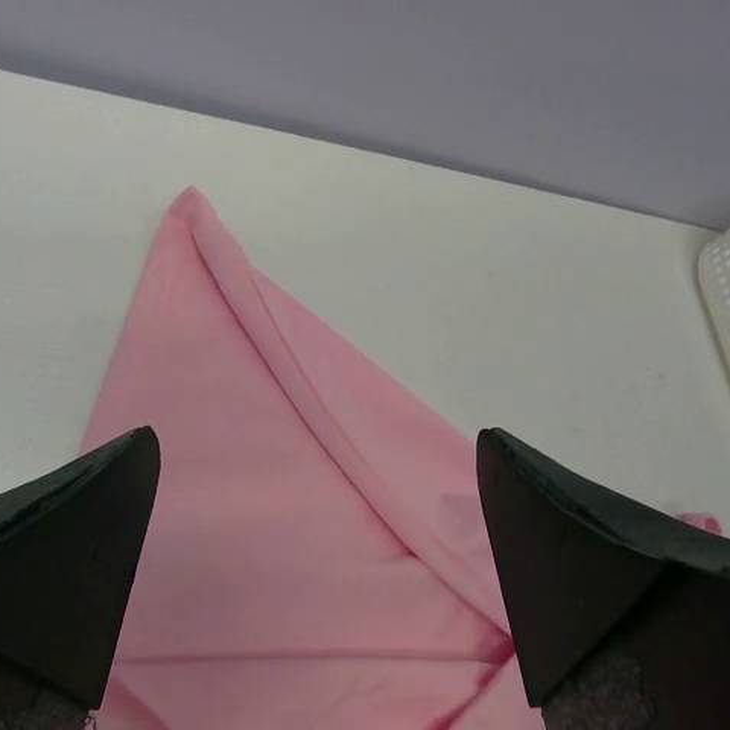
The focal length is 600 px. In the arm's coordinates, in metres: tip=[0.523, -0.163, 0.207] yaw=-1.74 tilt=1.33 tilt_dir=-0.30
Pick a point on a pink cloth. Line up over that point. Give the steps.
Pink cloth: pixel (317, 586)
Where the gripper would land: (162, 535)
Error right in the image: about 0.087 m
Error up in the image: about -0.020 m
Image right, in the arm's axes = (cos(yaw), sin(yaw)) = (cos(-1.74), sin(-1.74)) = (-0.168, -0.986)
Image up, in the arm's axes = (-sin(yaw), cos(yaw)) = (0.986, -0.168)
Move = error right * image right + error up * image up = 0.087 * (-0.168, -0.986) + (-0.020) * (0.986, -0.168) = (-0.034, -0.082) m
New position = tip + move = (0.523, -0.163) + (-0.034, -0.082) = (0.489, -0.245) m
Distance to move = sqrt((-0.034)^2 + (-0.082)^2) = 0.089 m
Already lined up (within 0.02 m)? 0.089 >= 0.02, so no
